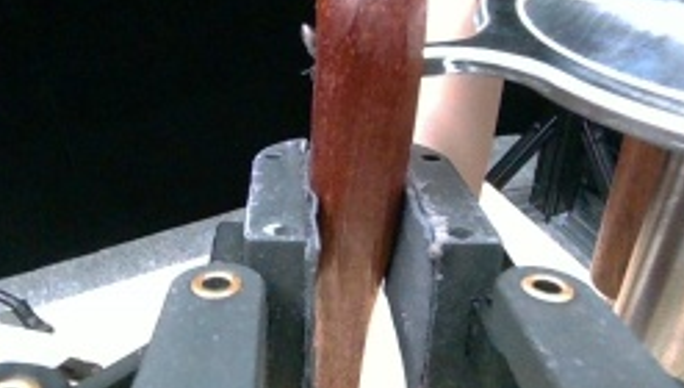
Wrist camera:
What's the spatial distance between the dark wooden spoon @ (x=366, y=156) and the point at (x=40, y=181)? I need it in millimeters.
1251

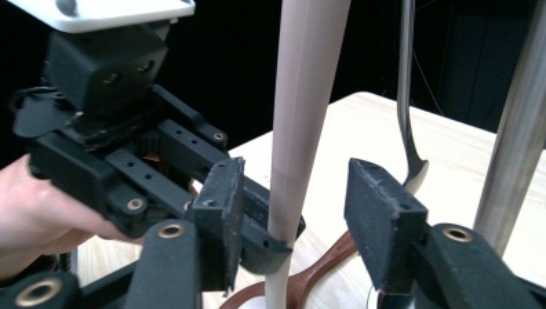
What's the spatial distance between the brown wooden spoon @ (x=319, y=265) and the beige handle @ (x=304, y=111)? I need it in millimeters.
263

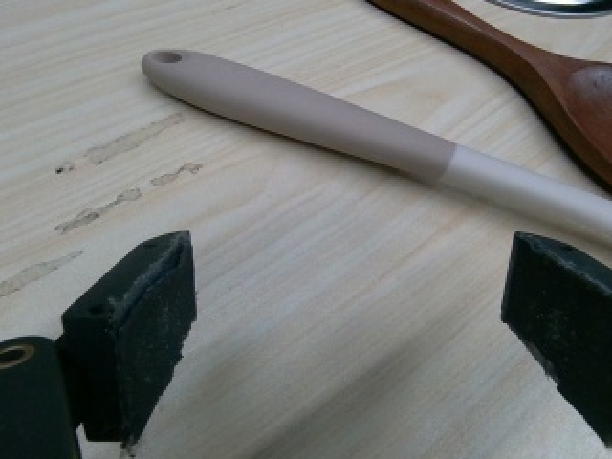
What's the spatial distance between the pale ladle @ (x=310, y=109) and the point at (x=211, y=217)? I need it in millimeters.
54

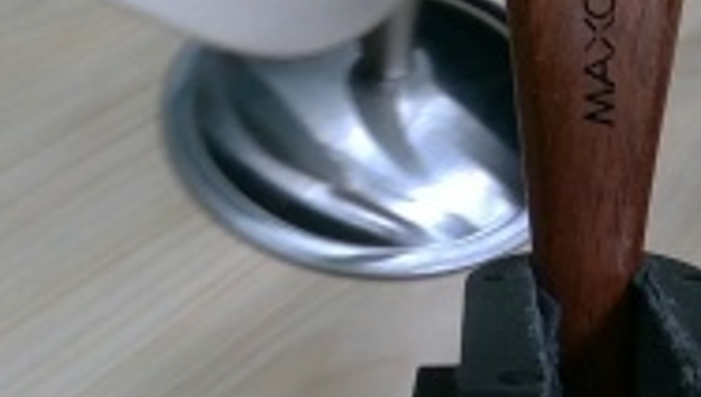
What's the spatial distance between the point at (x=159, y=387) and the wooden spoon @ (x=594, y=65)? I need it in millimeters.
179

